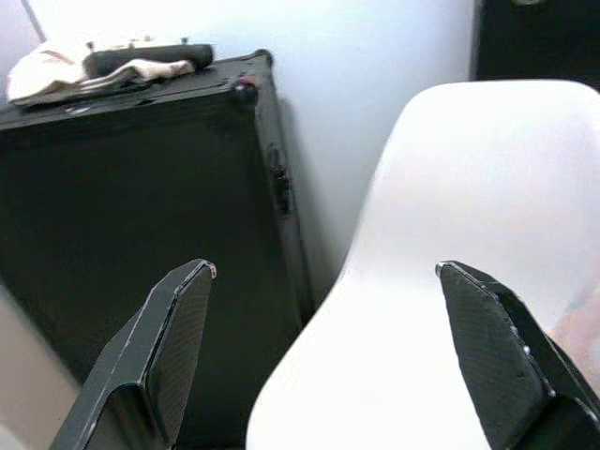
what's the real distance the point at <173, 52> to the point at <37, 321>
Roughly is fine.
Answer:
50 cm
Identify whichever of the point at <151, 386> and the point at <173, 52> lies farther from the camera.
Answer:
the point at <173, 52>
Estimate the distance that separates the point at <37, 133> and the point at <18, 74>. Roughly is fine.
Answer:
21 cm
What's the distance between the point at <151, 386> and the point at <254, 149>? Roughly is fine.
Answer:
41 cm
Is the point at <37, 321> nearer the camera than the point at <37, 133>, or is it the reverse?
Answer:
the point at <37, 133>
